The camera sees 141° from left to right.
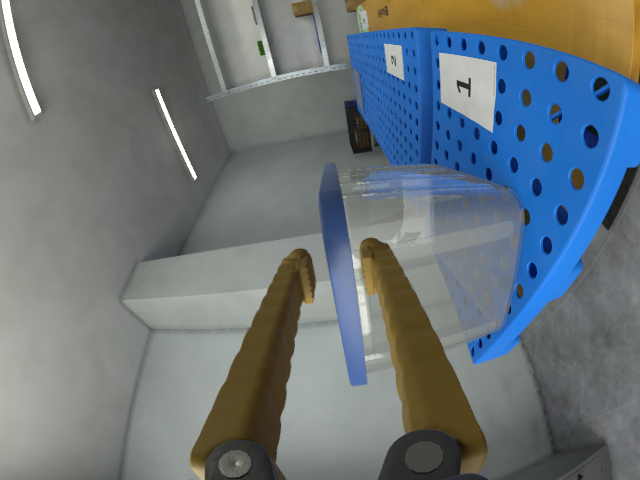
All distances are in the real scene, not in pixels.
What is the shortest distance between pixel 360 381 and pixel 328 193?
0.815 feet

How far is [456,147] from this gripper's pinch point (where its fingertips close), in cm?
34.8

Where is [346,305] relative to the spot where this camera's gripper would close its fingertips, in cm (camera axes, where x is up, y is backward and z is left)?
(-4.4, -2.9, -1.2)

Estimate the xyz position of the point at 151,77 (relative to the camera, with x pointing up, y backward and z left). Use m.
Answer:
(1.698, -1.930, 1.760)

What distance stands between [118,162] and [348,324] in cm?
224.2

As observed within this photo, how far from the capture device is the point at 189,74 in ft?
8.847

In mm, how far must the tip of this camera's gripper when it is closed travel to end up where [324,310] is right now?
1355

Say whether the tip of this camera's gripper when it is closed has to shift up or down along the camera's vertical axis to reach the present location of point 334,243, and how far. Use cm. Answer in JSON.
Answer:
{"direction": "up", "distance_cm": 2.1}

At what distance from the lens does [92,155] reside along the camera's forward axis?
1.305m

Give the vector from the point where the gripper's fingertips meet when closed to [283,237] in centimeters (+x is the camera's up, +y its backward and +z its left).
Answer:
(4.6, -205.1, 33.9)

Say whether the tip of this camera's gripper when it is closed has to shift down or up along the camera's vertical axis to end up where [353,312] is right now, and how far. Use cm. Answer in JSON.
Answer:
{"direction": "down", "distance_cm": 5.2}

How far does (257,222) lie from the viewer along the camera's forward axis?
2.518 metres

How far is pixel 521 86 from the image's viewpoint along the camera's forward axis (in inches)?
7.53

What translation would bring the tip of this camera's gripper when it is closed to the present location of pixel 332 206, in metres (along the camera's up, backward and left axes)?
(0.055, -0.010, 0.004)

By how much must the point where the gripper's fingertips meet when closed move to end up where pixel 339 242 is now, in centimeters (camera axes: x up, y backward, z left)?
(2.2, -0.4, -0.2)

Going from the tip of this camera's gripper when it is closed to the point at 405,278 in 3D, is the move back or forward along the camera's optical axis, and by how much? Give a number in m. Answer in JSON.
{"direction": "back", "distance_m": 0.085}

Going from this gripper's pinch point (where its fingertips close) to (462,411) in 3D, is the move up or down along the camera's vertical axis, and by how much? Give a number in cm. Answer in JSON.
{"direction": "down", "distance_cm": 2.3}

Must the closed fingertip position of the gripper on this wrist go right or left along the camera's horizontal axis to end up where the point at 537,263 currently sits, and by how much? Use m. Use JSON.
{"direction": "right", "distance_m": 0.244}

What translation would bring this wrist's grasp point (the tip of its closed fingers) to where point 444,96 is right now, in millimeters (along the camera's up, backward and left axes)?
(290, -160, -215)
